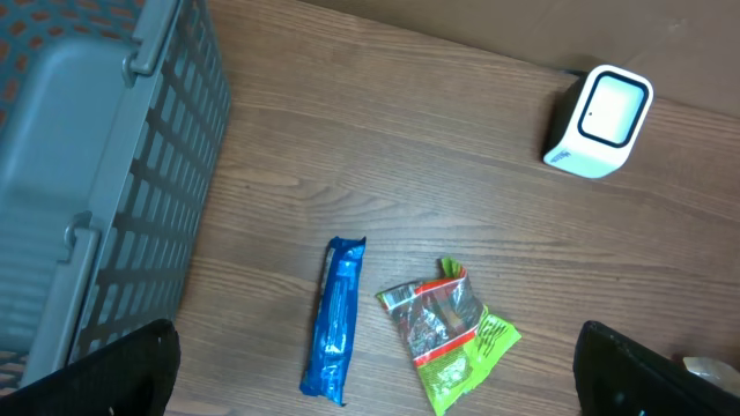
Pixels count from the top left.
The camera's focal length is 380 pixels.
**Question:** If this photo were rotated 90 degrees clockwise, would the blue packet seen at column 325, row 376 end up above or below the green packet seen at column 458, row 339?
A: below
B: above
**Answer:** B: above

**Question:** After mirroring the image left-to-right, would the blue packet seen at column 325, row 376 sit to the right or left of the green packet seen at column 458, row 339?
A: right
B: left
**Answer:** A: right

